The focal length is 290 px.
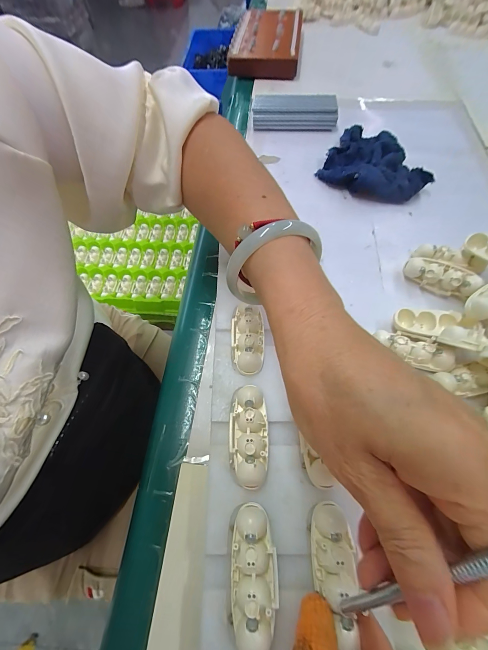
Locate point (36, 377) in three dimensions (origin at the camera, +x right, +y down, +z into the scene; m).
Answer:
(-0.148, 0.038, 0.205)

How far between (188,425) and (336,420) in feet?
0.469

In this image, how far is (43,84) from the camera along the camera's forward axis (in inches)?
6.49

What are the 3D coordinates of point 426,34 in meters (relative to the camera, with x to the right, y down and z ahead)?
(0.365, -0.581, 0.575)

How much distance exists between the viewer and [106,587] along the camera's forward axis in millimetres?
296

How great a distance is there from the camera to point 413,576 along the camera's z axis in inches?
3.85

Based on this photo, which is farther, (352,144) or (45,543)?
(352,144)

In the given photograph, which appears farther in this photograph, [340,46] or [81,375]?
[340,46]

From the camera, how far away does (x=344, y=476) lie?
0.110m

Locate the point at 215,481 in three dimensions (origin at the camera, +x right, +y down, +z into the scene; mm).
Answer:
(-18, 100, 183)

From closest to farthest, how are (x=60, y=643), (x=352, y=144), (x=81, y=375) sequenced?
1. (x=81, y=375)
2. (x=352, y=144)
3. (x=60, y=643)

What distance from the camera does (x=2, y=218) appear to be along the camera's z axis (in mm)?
174

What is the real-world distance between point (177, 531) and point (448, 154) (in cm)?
49.8

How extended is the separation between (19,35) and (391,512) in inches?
11.71

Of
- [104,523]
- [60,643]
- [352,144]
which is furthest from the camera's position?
[60,643]

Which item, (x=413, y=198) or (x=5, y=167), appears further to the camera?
(x=413, y=198)

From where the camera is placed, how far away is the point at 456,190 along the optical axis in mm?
345

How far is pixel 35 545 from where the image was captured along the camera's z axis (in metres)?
0.287

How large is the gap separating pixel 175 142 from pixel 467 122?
1.395ft

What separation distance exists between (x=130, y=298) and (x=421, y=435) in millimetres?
552

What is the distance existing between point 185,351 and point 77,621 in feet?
3.371

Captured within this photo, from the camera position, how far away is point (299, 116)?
1.303 ft

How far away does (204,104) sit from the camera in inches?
7.78
